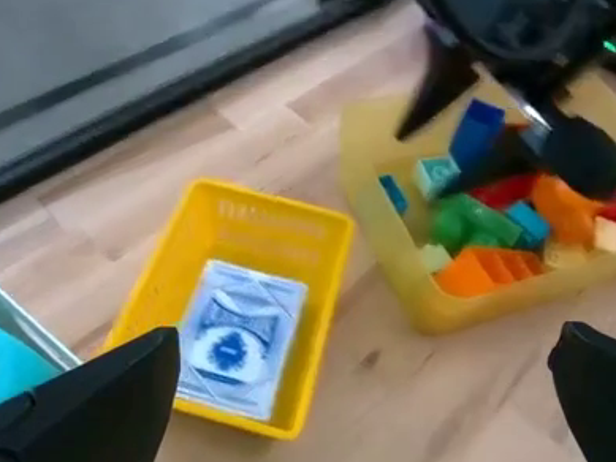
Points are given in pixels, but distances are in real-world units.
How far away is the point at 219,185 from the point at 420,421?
20.3cm

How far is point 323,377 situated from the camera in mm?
333

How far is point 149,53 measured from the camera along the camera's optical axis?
1.962 meters

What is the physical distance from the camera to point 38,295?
0.348m

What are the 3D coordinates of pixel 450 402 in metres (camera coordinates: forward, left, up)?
(0.331, -0.094, -0.113)

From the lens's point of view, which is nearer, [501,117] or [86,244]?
[86,244]

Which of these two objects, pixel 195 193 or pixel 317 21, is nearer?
pixel 195 193

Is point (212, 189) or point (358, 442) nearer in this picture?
point (358, 442)

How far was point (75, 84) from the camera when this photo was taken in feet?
5.924

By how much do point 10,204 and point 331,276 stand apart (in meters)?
0.254

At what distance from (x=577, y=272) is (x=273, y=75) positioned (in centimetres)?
33.3

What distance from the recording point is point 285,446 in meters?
0.304

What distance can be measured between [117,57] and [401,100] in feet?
5.816

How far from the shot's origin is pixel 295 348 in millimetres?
309

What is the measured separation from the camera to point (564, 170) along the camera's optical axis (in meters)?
0.278

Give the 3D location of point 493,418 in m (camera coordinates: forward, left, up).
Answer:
(0.327, -0.122, -0.123)

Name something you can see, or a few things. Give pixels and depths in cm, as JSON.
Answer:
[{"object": "card box", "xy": [230, 334], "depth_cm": 30.1}, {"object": "small yellow bin", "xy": [160, 268], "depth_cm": 31.3}]

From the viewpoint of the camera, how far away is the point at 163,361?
0.319 ft
